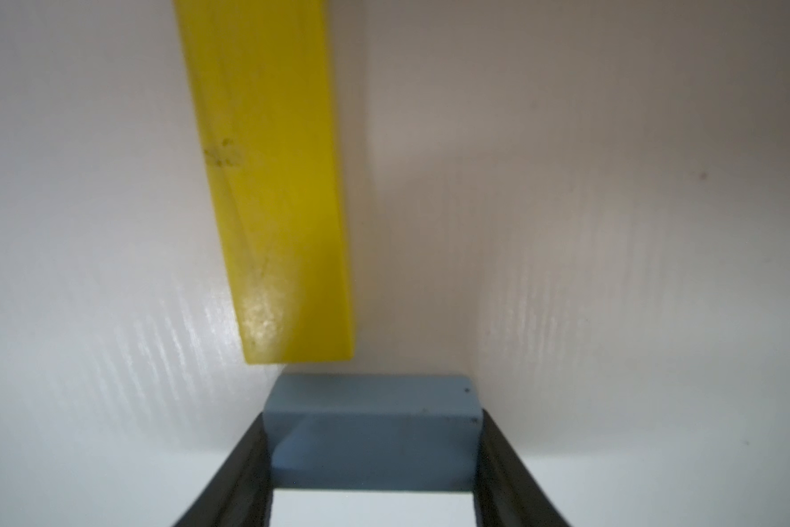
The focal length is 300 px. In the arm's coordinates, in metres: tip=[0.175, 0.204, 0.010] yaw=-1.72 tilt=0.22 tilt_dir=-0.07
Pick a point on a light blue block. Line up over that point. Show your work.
Light blue block: pixel (370, 430)
Where the gripper would land: (367, 435)
Offset right in the image ≈ 0.001 m
Offset up in the image ≈ 0.012 m
Image right, in the arm's axes = (cos(yaw), sin(yaw)) = (cos(-1.72), sin(-1.72)) = (-0.149, -0.989)
Image up, in the arm's axes = (-sin(yaw), cos(yaw)) = (0.989, -0.149)
Move = offset right * image right + offset up * image up = 0.001 * (-0.149, -0.989) + 0.012 * (0.989, -0.149) = (0.012, -0.003) m
New position = tip + move = (0.175, 0.204) + (0.012, -0.003) = (0.187, 0.201) m
Distance to move = sqrt(0.012^2 + (-0.003)^2) = 0.012 m
Lined up before moving (within 0.02 m)? 0.012 < 0.02, so yes
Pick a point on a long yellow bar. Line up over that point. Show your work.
Long yellow bar: pixel (273, 185)
Where the gripper would land: (367, 435)
Offset right in the image ≈ -0.022 m
Offset up in the image ≈ 0.072 m
Image right, in the arm's axes = (cos(yaw), sin(yaw)) = (cos(-1.72), sin(-1.72)) = (-0.149, -0.989)
Image up, in the arm's axes = (-sin(yaw), cos(yaw)) = (0.989, -0.149)
Move = offset right * image right + offset up * image up = -0.022 * (-0.149, -0.989) + 0.072 * (0.989, -0.149) = (0.074, 0.011) m
New position = tip + move = (0.175, 0.204) + (0.074, 0.011) = (0.249, 0.215) m
Distance to move = sqrt(0.074^2 + 0.011^2) = 0.075 m
Lined up before moving (within 0.02 m)? 0.075 >= 0.02, so no
